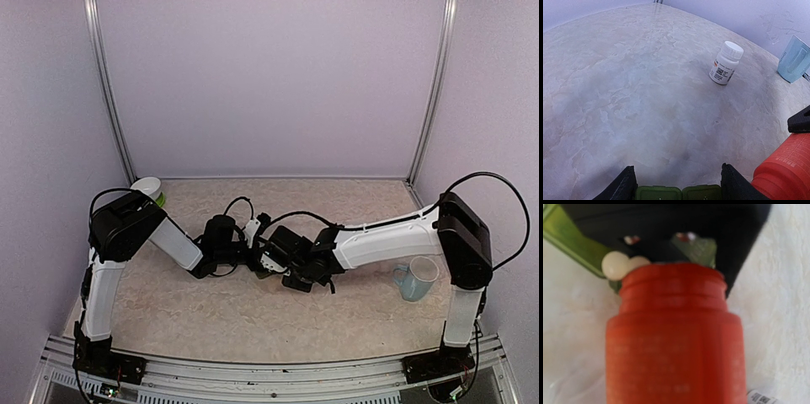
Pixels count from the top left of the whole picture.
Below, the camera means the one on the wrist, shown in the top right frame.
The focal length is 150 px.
Operator: From the fingertips, how far forward (along the gripper axis) is the white capped pill bottle near (725,62)? Roughly is fine.
Robot: 5 in
Operator: Is the white capped pill bottle near (725,62) leftward or rightward of the gripper?
Robot: right
